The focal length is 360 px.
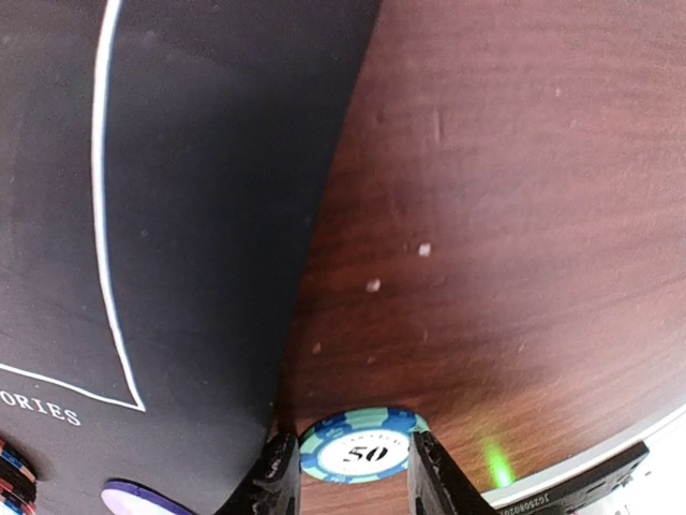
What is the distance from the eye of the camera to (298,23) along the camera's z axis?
3.7 centimetres

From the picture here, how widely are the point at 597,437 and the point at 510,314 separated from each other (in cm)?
13.1

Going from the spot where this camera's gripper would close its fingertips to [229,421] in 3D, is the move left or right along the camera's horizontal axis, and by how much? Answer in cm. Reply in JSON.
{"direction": "left", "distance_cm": 2.8}

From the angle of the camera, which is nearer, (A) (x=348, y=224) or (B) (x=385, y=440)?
(A) (x=348, y=224)

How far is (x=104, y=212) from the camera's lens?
0.046m

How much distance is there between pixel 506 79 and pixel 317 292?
49 millimetres

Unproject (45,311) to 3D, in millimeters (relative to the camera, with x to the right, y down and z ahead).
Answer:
(-59, 11, 53)

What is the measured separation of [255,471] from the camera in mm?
70

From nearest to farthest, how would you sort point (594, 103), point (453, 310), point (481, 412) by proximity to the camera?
1. point (594, 103)
2. point (453, 310)
3. point (481, 412)

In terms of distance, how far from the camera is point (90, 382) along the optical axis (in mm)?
64

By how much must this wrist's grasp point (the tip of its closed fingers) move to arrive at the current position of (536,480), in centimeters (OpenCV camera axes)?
(9.5, 6.1, 5.3)

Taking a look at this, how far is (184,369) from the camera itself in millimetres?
64

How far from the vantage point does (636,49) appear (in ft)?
0.155

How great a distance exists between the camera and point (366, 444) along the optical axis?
0.299 feet

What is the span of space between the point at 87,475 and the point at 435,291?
5.20 inches

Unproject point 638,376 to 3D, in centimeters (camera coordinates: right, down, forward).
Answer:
(12.0, 5.0, 11.1)

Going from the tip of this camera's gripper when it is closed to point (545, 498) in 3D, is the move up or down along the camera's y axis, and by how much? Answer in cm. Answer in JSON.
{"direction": "down", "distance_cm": 8.1}

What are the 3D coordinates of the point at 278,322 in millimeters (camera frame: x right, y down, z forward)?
(-12, 11, 61)

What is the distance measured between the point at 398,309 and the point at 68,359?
2.84 inches

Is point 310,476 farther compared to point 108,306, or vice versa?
point 310,476

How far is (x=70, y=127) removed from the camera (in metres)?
0.038

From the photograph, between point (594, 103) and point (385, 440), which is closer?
point (594, 103)

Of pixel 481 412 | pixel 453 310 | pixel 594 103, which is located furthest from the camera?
pixel 481 412

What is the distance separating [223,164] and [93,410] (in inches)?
2.88

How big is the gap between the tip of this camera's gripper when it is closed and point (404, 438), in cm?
1.5

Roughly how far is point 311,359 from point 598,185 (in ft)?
0.233

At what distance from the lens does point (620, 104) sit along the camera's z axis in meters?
0.053
